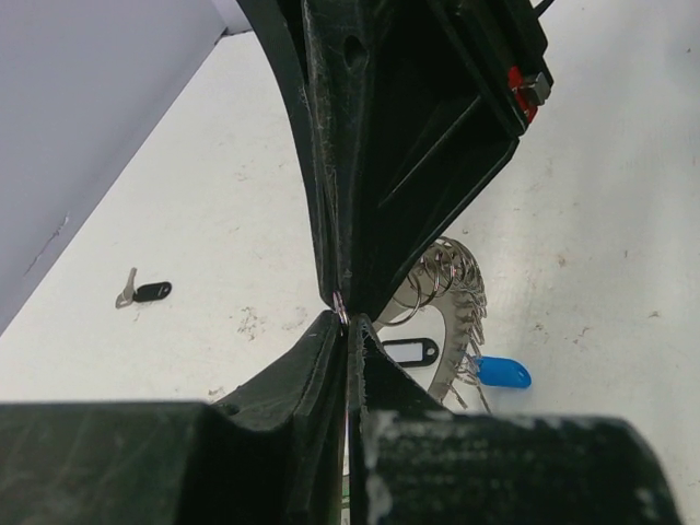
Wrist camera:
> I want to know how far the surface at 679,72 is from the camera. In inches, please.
Its depth is about 15.8 inches.
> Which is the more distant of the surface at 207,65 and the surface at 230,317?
That would be the surface at 207,65.
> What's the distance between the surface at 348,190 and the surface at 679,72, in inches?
My estimate is 16.5 inches.
